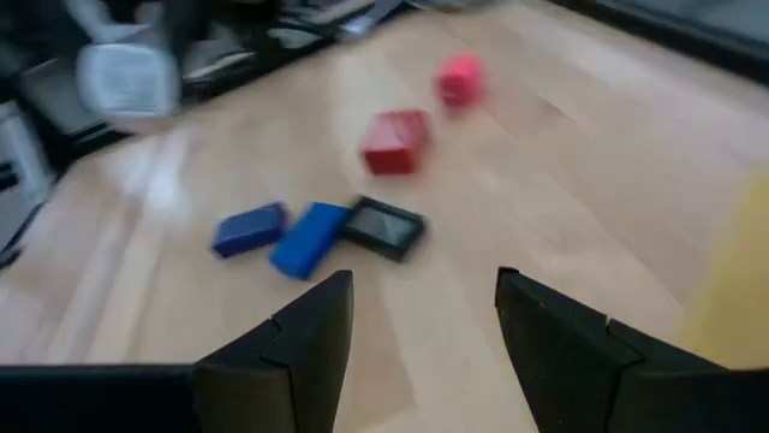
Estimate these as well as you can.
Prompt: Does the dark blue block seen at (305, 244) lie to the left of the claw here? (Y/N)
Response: Y

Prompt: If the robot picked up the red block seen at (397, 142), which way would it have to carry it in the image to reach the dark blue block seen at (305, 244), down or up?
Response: down

